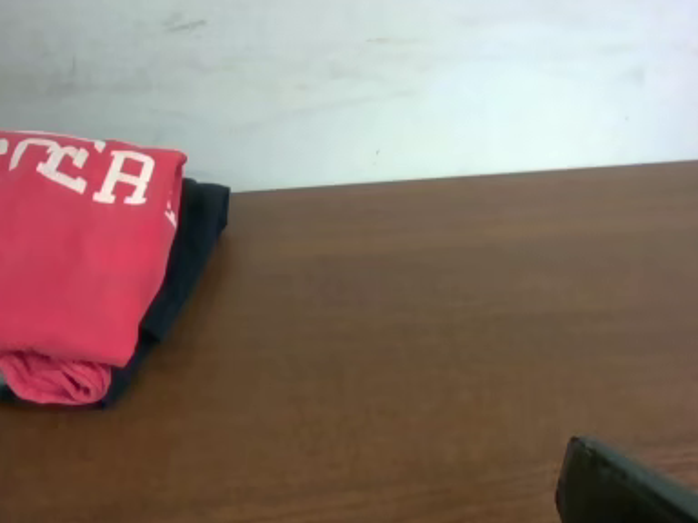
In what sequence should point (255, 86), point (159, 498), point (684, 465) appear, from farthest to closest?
point (255, 86), point (684, 465), point (159, 498)

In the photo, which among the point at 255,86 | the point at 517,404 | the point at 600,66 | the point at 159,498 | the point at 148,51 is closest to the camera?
the point at 159,498

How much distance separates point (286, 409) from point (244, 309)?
0.108m

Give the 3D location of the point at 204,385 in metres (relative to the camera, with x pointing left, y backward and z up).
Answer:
(0.091, -0.362, -0.078)

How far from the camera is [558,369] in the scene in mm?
384

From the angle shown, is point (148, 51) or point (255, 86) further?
point (255, 86)

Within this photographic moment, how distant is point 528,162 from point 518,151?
1.8 cm

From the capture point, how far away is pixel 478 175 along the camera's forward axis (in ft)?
2.156

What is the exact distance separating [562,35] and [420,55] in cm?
13.8

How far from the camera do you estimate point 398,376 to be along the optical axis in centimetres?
37.4

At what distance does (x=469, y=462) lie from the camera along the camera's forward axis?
12.53 inches

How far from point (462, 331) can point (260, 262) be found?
17.5 cm

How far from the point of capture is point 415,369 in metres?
0.380

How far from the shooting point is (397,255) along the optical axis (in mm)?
506

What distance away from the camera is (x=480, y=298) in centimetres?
45.1

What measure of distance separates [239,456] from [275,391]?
0.176 ft

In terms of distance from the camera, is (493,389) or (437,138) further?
(437,138)

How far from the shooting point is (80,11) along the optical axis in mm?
503

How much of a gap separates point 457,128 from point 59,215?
16.19 inches

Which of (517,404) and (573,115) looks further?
(573,115)

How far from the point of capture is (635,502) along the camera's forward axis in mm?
81

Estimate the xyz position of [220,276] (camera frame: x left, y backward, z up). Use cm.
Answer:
(10.5, -47.3, -1.3)

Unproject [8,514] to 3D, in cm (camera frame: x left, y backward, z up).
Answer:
(17.0, -27.5, -12.7)
